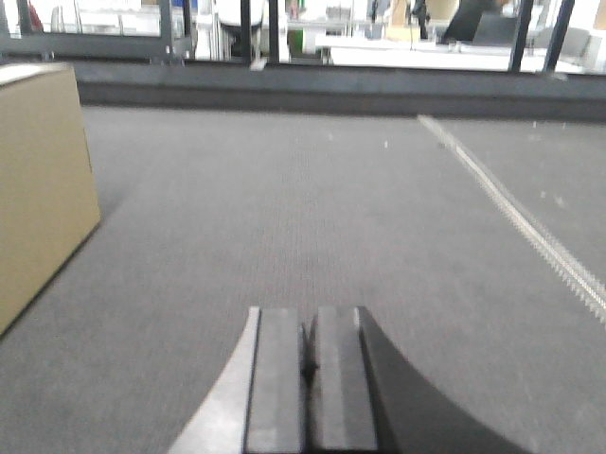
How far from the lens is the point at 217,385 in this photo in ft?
0.278

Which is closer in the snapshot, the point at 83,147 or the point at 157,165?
the point at 83,147

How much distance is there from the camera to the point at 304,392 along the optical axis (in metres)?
0.085

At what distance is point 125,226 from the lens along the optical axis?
46.2 centimetres

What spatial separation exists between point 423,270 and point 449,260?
0.033m

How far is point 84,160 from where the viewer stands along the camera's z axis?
1.428ft

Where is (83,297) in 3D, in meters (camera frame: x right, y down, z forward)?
(-0.167, 0.066, 0.360)

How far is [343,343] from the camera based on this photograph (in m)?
0.097

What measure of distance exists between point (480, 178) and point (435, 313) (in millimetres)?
337

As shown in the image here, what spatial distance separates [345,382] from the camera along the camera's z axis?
8.6cm

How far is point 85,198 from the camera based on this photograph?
0.442 metres

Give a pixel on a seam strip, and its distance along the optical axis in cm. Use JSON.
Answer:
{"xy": [522, 221], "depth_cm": 51.9}

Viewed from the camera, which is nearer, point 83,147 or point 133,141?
point 83,147

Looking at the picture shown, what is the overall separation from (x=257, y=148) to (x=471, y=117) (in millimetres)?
463

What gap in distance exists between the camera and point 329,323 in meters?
0.104

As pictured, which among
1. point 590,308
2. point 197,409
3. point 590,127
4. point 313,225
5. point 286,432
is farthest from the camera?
point 590,127

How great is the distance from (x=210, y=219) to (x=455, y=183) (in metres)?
0.320

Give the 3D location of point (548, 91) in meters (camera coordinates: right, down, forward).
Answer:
(0.485, -0.238, 0.930)
